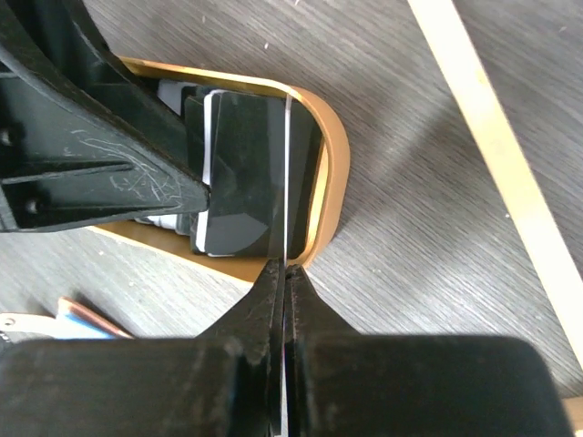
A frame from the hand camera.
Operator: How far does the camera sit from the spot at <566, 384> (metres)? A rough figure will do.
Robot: 0.19 metres from the camera.
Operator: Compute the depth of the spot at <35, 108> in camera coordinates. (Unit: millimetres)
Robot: About 152 millimetres.
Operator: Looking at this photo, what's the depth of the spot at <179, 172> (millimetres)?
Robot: Somewhere near 168 millimetres.
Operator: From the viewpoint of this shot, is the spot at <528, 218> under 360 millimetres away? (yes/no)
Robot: yes
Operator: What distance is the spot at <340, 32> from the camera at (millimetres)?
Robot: Around 198 millimetres.
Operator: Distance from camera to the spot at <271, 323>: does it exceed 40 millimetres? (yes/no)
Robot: yes
